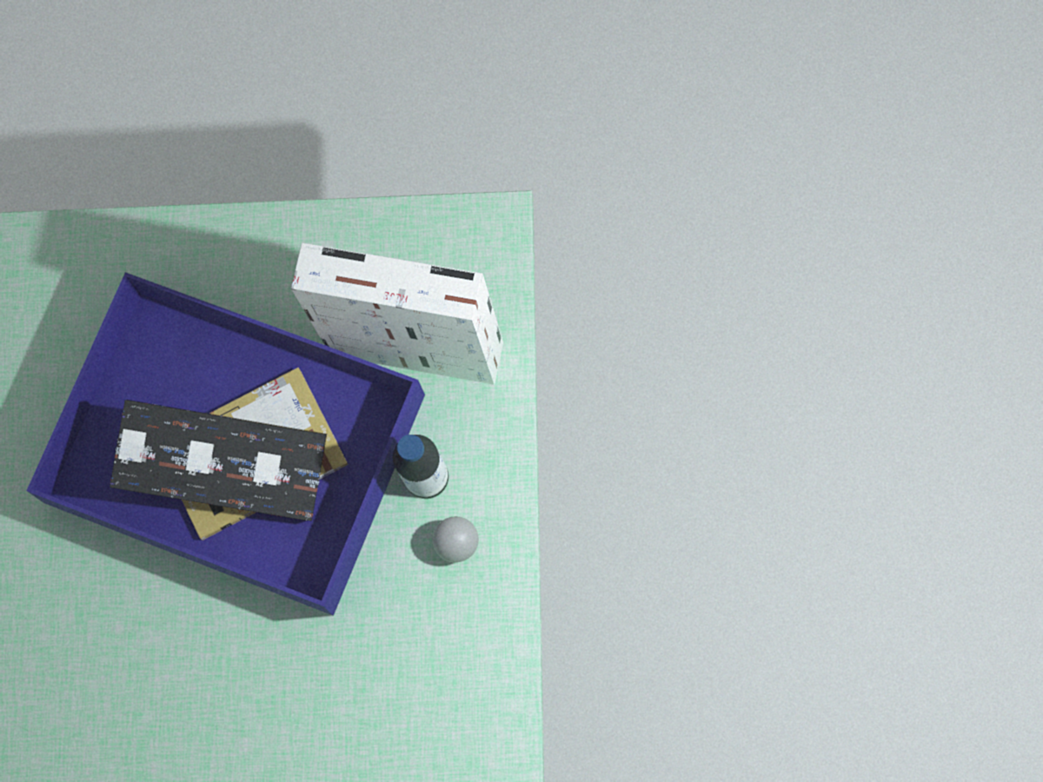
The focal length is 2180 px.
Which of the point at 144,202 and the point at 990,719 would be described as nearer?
the point at 990,719

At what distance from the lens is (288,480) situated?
268.0 centimetres

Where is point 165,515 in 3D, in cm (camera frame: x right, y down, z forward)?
(-44.5, 15.6, 272.6)

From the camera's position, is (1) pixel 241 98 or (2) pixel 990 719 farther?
(1) pixel 241 98

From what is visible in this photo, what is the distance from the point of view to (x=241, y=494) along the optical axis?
2.677 meters

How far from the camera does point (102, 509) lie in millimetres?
2734

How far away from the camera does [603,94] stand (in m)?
3.542

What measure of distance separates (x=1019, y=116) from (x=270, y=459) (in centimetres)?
146.0

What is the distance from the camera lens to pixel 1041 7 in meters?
3.523

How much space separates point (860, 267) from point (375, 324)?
1.126 m

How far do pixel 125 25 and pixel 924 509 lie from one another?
153.3 centimetres

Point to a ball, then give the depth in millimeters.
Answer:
(455,539), 2636 millimeters

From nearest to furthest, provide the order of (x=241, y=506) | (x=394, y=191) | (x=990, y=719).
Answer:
(x=241, y=506) → (x=990, y=719) → (x=394, y=191)

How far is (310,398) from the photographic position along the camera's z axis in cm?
273.8

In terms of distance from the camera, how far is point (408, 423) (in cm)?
270.3

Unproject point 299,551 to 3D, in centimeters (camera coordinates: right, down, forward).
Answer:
(-27.5, 19.9, 270.1)

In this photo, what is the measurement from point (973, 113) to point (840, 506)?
68.0 cm

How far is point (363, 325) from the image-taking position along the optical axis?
2.583 metres
